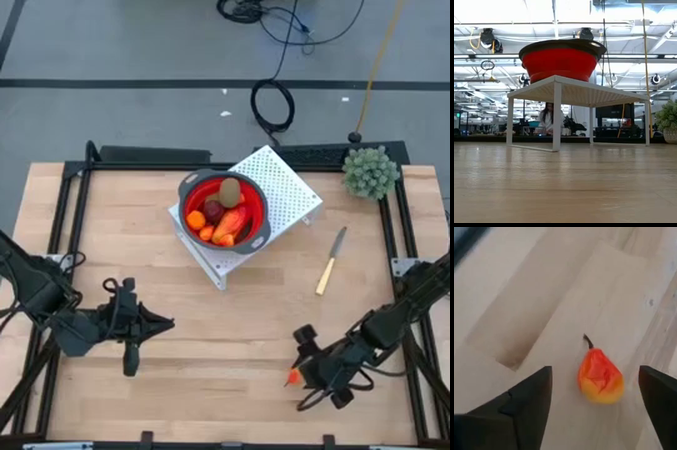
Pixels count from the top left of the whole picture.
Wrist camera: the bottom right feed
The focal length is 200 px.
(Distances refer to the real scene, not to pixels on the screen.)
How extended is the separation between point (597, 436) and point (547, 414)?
54 millimetres

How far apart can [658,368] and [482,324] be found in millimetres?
136

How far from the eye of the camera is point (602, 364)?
124 millimetres

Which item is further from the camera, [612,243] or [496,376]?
[612,243]

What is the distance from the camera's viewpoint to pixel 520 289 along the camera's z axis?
0.546 feet

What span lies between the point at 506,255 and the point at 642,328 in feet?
0.427

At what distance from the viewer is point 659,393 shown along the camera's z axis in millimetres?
82

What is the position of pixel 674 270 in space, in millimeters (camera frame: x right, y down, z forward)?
(94, -58, 168)

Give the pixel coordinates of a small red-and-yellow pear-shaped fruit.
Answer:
(600,376)

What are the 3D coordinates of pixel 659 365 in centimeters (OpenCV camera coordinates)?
(6.9, 2.0, 14.3)

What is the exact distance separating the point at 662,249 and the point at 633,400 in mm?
135

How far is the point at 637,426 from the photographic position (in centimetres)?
13.1

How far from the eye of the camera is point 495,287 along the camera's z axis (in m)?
0.168

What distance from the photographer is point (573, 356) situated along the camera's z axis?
14.8 cm

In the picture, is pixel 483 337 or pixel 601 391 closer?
pixel 601 391

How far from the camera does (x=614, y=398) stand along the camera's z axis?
11.8cm

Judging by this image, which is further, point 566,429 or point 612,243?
point 612,243

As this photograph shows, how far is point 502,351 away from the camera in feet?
0.495
